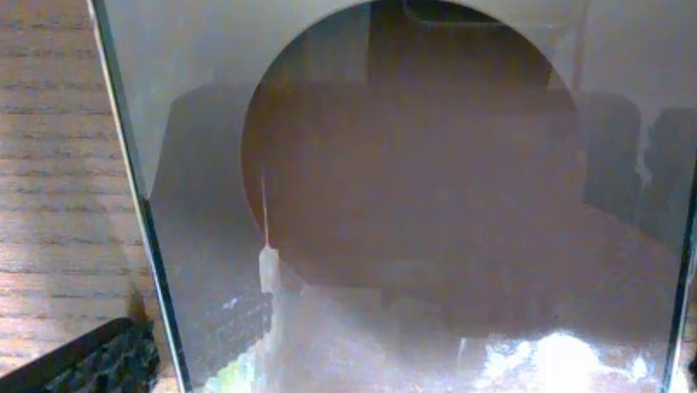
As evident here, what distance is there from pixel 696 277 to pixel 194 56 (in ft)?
0.271

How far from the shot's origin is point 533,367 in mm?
86

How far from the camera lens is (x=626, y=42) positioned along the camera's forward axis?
0.063 metres

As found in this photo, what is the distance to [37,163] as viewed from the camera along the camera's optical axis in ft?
0.307

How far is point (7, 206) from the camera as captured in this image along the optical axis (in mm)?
98

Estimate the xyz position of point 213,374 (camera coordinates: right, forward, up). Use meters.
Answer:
(-0.021, 0.096, -0.028)

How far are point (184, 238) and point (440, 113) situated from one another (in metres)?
0.041

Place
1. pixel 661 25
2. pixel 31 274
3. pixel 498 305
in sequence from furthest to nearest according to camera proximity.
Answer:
pixel 31 274
pixel 498 305
pixel 661 25

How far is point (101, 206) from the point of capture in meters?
0.095

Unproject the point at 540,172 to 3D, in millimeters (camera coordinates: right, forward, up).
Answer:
(25, 72, 3)

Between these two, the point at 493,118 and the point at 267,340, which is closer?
the point at 493,118

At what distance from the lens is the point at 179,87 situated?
0.247 feet

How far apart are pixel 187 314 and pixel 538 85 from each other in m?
0.062

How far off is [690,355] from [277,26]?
8.2cm

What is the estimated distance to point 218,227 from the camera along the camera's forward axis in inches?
3.28

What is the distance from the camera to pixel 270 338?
91mm

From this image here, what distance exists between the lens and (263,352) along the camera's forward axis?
9.2cm

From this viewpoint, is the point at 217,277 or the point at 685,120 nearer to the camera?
the point at 685,120

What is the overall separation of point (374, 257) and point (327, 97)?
24 millimetres

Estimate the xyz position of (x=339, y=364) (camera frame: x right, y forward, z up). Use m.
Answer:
(-0.001, 0.091, -0.026)

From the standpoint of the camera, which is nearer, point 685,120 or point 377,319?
point 685,120

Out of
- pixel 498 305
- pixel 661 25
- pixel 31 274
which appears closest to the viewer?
pixel 661 25

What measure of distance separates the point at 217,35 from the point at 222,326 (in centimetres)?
4.4
